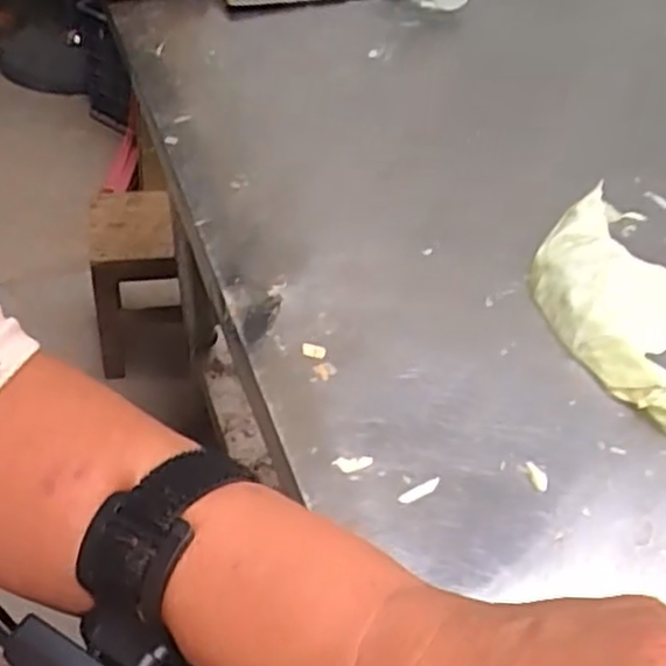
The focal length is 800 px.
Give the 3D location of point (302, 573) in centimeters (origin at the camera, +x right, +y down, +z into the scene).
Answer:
(-0.9, 7.3, 24.1)

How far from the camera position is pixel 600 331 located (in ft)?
1.231

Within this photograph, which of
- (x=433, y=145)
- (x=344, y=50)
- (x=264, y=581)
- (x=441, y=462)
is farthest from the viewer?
(x=344, y=50)

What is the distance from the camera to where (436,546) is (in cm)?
29.9

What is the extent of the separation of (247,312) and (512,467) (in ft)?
0.477

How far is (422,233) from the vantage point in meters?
0.440

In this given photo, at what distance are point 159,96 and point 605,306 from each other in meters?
0.340

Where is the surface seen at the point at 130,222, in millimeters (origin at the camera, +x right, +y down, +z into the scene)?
(-337, -183, 1302)

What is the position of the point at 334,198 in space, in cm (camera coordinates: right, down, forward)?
(0.0, -7.6, 45.6)

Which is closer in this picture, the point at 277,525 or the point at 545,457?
the point at 277,525

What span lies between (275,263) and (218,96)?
0.671 feet

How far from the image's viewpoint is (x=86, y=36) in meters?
2.150

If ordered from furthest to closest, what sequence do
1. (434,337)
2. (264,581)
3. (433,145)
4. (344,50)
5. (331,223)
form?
1. (344,50)
2. (433,145)
3. (331,223)
4. (434,337)
5. (264,581)

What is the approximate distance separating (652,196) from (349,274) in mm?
212

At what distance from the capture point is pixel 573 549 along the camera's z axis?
0.989 ft

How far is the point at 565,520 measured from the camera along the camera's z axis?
1.021 feet

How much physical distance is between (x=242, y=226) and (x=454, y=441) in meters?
0.176

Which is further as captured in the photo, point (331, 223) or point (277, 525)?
point (331, 223)

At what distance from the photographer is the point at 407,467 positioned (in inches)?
12.83

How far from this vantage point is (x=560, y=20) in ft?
2.561

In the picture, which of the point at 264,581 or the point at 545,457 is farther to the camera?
the point at 545,457

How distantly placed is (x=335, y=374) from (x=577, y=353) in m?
0.114

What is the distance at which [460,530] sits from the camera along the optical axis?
30.5 cm
